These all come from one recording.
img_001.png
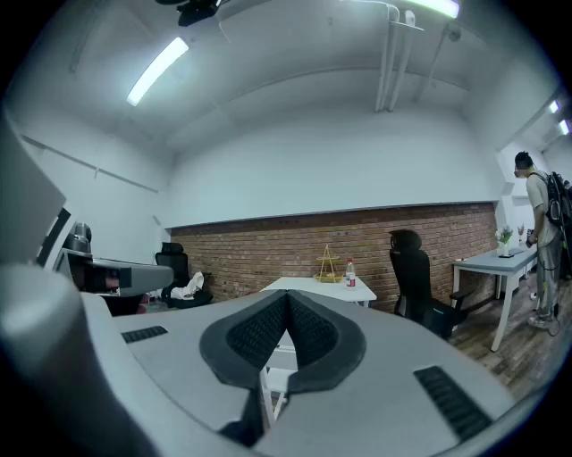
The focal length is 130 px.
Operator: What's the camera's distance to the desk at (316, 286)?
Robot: ~100 cm.
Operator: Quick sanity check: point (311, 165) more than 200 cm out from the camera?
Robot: No.
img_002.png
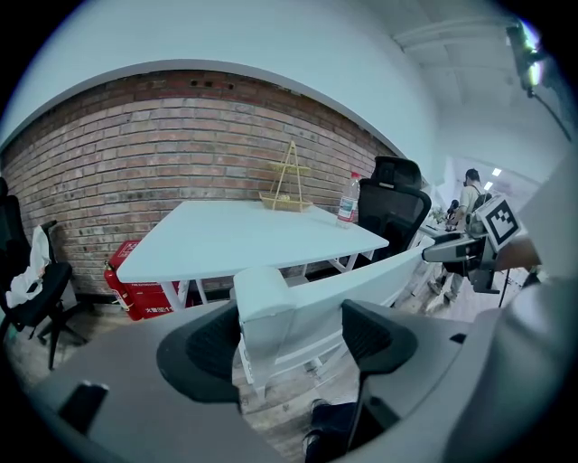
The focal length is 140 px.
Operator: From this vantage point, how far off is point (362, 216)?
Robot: ~94 cm.
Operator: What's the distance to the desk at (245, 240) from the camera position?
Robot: ~33 cm.
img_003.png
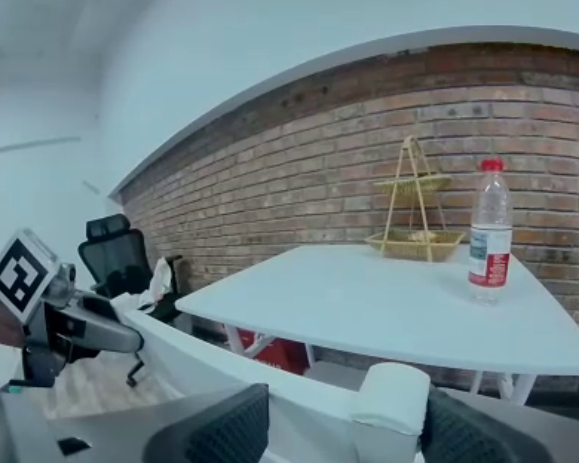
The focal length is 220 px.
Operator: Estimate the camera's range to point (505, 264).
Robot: ~23 cm.
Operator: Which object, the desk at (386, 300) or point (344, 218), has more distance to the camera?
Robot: Point (344, 218).
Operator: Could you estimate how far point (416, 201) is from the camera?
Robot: ~70 cm.
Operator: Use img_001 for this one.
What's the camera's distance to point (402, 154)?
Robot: ~112 cm.
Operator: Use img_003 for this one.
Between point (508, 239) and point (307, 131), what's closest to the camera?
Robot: Point (508, 239).
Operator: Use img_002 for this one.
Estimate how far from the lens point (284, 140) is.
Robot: ~70 cm.
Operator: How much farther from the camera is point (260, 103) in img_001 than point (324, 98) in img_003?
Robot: 72 cm.
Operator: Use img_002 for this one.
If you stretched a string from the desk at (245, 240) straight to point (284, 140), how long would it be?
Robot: ~67 cm.
